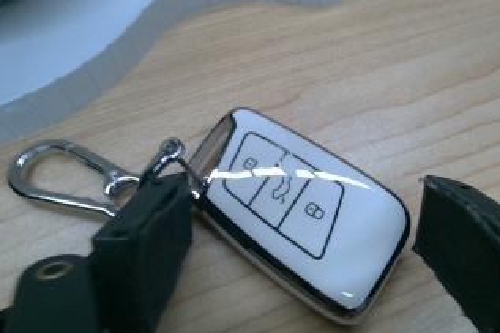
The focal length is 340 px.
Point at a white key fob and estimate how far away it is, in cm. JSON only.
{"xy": [314, 220], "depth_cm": 9.6}
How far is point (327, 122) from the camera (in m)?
0.128
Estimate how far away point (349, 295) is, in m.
0.089
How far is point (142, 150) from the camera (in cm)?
11.6
